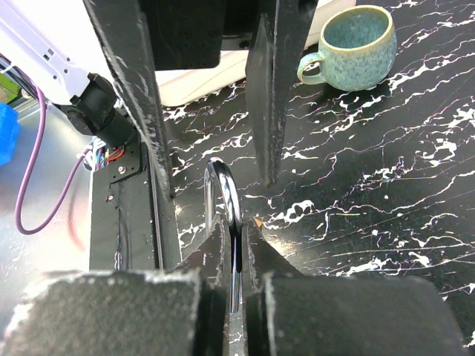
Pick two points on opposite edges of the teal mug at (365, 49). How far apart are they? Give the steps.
True size ≈ 10.5 cm
Opposite edges: (319, 41), (394, 54)
Apparent size = √((394 - 319)² + (54 - 41)²) = 76 px
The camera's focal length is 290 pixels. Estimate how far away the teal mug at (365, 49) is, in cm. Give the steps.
Distance = focal length · true size / apparent size = 290 · 10.5 / 76 = 40.1 cm
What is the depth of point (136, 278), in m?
0.035
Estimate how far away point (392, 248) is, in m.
0.332
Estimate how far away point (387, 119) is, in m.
0.410
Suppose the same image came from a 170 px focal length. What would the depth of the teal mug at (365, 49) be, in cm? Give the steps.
Distance = focal length · true size / apparent size = 170 · 10.5 / 76 = 23.5 cm
